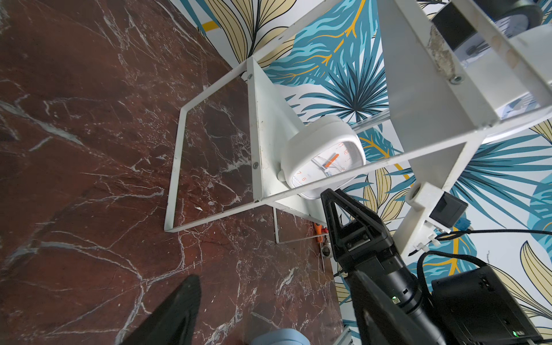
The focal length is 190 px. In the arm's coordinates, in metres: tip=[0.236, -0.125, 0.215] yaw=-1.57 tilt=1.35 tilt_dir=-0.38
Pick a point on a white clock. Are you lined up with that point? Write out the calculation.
White clock: at (325, 151)
Spot straight below the gripper: (85, 305)
Error right in the image ≈ 0.068 m
Error up in the image ≈ 0.126 m
Image right, in the arm's axes = (cos(yaw), sin(yaw)) = (cos(-1.57), sin(-1.57)) = (0.001, -1.000)
Image up, in the arm's axes = (-sin(yaw), cos(yaw)) = (1.000, 0.001)
Move = error right · image right + error up · image up = 0.068 · (0.001, -1.000) + 0.126 · (1.000, 0.001) = (0.126, -0.068) m
Goal = tip + move = (0.236, -0.125) + (0.126, -0.068) = (0.362, -0.193) m
Length of the move = √(0.126² + (-0.068)²) = 0.143 m
Lined up (within 0.02 m)? 0.143 ≥ 0.02, so no
